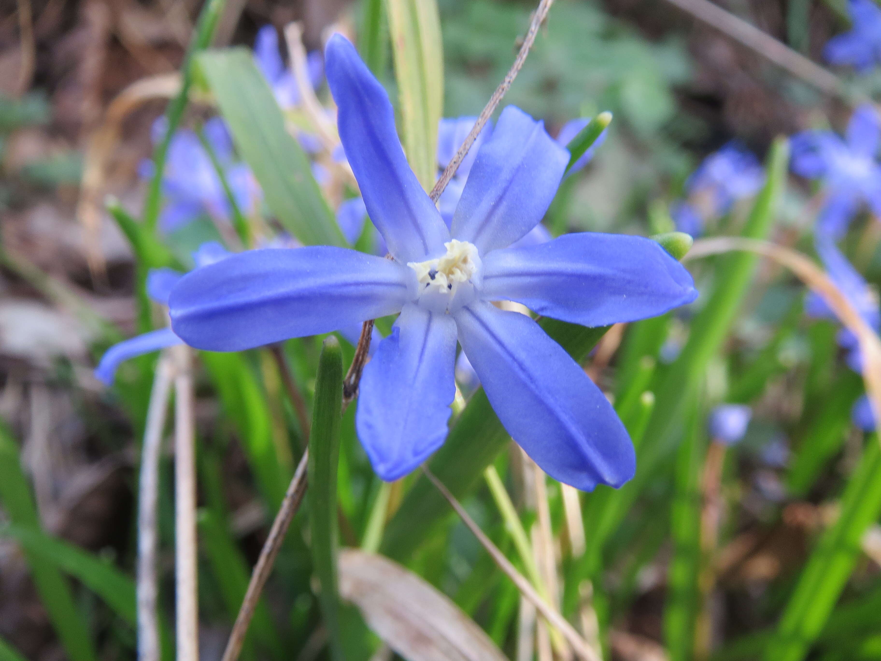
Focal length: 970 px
Between the blue petal at (285, 295) and the curved dry grass stem at (105, 151), what's closest to the camera?
A) the curved dry grass stem B) the blue petal
B

Could a parallel gripper set to 0.02 m close around the green leaf at (698, 350)?
A) No B) Yes
B

